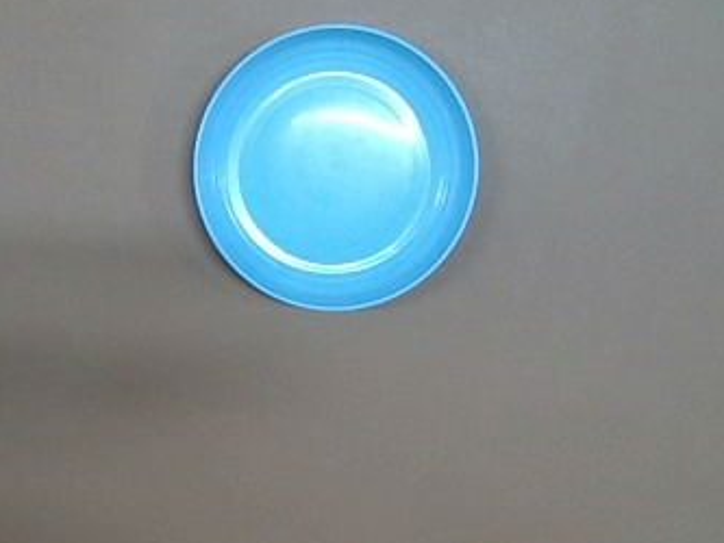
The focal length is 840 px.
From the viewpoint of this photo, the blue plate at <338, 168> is 0.601 metres away.
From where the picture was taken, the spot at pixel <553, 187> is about 0.625 metres away.
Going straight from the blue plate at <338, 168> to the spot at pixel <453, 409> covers 0.201 metres.
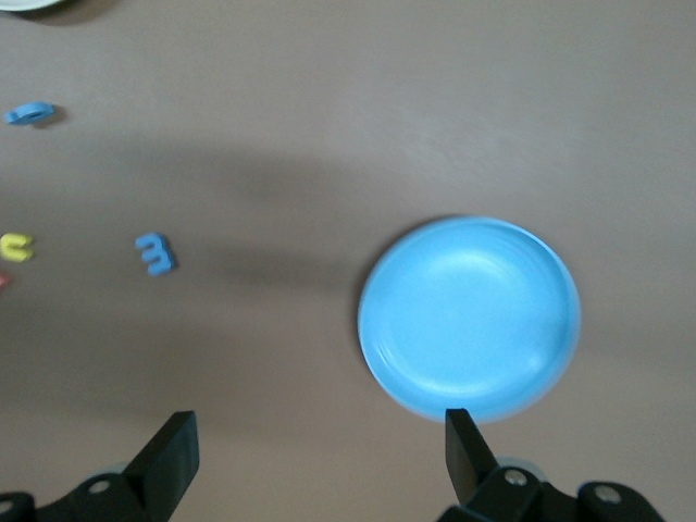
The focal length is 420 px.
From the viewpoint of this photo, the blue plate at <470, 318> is 0.402 metres away.
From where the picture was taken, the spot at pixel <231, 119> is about 0.371 metres away.
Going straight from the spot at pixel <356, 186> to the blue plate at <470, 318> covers 0.165 metres.
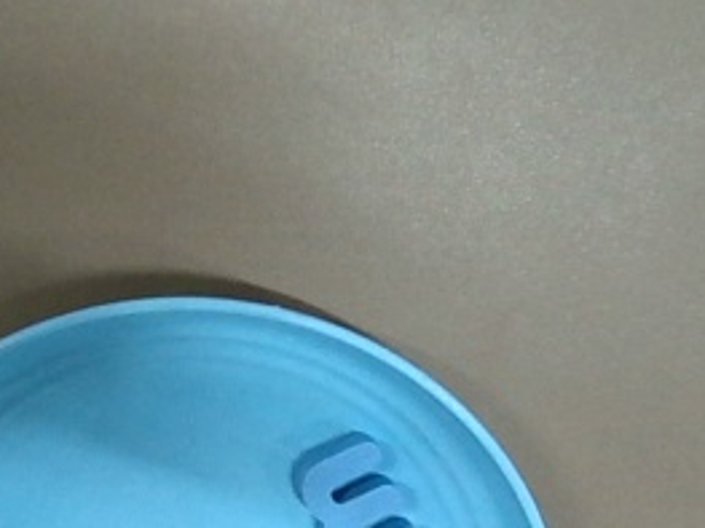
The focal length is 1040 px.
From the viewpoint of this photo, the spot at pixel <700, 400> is 0.289 metres away.
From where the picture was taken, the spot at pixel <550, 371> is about 0.283 metres away.
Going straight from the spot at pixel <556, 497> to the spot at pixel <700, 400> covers 0.047 metres.
